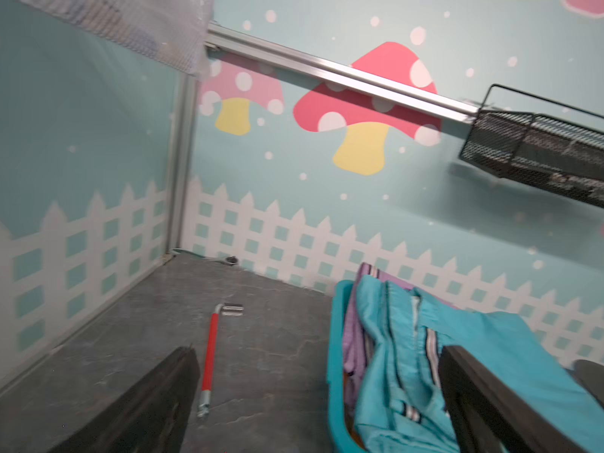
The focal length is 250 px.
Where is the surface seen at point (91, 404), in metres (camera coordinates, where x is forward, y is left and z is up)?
(0.285, 0.225, -0.178)

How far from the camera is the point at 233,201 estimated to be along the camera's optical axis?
1.903ft

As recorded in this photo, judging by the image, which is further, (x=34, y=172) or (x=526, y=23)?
(x=526, y=23)

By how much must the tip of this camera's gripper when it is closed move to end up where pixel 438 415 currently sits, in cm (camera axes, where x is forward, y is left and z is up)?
(14.1, -12.5, -11.9)

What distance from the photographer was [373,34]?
45.8cm

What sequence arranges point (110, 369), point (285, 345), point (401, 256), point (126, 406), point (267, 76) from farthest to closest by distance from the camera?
point (401, 256), point (267, 76), point (285, 345), point (110, 369), point (126, 406)

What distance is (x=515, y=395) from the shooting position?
0.204ft

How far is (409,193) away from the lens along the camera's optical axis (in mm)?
536

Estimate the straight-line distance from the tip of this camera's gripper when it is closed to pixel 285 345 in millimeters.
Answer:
353

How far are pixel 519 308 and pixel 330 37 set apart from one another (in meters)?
0.703

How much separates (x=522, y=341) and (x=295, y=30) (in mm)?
617

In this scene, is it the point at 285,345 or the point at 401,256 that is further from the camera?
the point at 401,256

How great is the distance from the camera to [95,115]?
0.347 m

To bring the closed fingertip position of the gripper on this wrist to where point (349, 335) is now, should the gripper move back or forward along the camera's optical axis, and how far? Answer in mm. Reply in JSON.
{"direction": "forward", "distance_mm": 235}

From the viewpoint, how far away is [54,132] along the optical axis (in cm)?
30.4

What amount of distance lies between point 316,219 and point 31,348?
0.475 meters

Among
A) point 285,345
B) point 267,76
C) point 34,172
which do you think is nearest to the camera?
point 34,172

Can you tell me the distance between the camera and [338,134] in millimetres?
517

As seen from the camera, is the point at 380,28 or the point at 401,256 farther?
the point at 401,256

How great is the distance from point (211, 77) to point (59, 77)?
266 millimetres

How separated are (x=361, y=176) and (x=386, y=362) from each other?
351mm

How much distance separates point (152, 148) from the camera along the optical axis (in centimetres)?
47.4

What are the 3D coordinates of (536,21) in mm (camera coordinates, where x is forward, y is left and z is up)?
(426, -419, 343)

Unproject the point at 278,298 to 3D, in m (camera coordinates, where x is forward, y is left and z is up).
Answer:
(0.528, 0.046, -0.138)

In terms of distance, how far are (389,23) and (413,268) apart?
47.2 centimetres

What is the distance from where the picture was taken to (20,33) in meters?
0.250

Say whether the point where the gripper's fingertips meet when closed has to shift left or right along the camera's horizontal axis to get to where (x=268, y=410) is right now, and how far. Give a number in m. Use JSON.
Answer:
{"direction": "left", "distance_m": 0.045}
